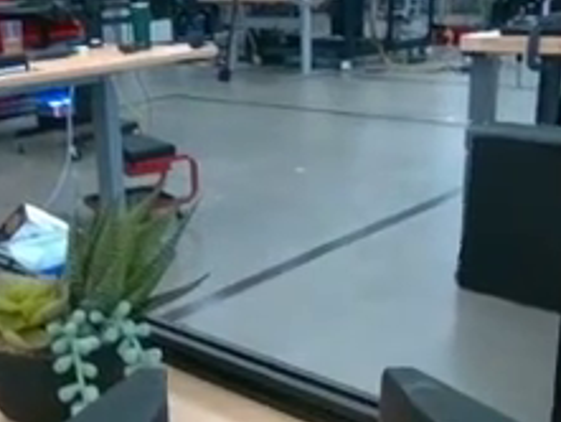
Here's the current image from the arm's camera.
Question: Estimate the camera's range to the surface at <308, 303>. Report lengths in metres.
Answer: 2.649 metres.

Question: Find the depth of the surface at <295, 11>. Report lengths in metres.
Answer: 5.302 metres from the camera.

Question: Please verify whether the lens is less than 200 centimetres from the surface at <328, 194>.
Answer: nope

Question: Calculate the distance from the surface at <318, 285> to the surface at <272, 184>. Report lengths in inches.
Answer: They're about 47.0 inches apart.

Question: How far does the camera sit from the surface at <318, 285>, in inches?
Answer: I'd say 109.7 inches.

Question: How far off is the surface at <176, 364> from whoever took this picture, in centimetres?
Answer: Its depth is about 50.8 centimetres.

